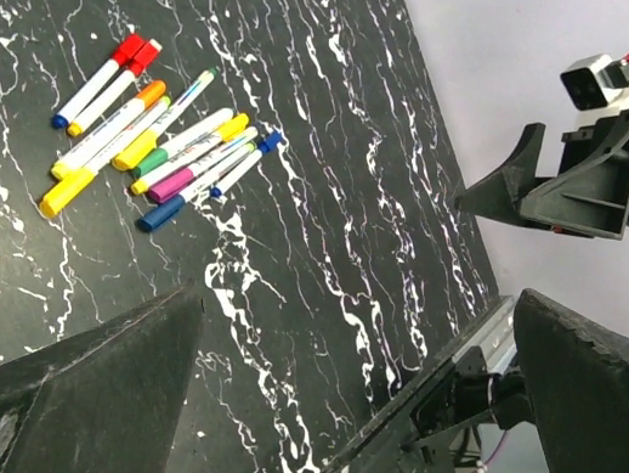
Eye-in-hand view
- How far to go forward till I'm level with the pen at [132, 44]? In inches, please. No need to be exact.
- approx. 11 inches
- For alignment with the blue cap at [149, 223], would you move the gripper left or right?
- left
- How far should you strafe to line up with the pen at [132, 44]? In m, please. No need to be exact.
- left 0.18 metres
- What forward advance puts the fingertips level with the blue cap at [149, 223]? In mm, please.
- approx. 170 millimetres
